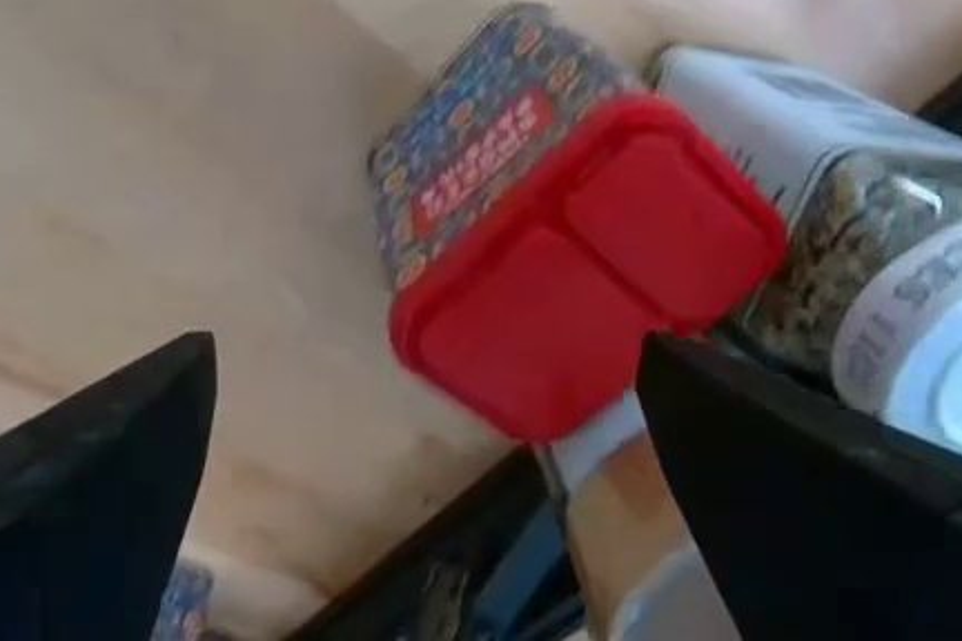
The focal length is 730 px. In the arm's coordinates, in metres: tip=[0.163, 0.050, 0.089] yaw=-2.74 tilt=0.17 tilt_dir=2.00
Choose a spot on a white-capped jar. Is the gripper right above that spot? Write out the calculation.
White-capped jar: at (920, 306)
Going straight down, the gripper lands at: (436, 283)
Error right in the picture ≈ 0.068 m
Error up in the picture ≈ 0.011 m, after correcting for the viewing angle (in raw pixels, the point is below the landing spot)
Picture right, in the arm's axes = (cos(yaw), sin(yaw)) = (cos(-2.74), sin(-2.74)) = (-0.920, -0.391)
Picture up, in the arm's axes = (-sin(yaw), cos(yaw)) = (0.391, -0.920)
Move = error right × picture right + error up × picture up = 0.068 × (-0.920, -0.391) + 0.011 × (0.391, -0.920) = (-0.058, -0.037) m
New position = tip + move = (0.163, 0.050) + (-0.058, -0.037) = (0.105, 0.013) m
Length of the move = √((-0.058)² + (-0.037)²) = 0.069 m
Lined up (within 0.02 m)? 0.069 ≥ 0.02, so no
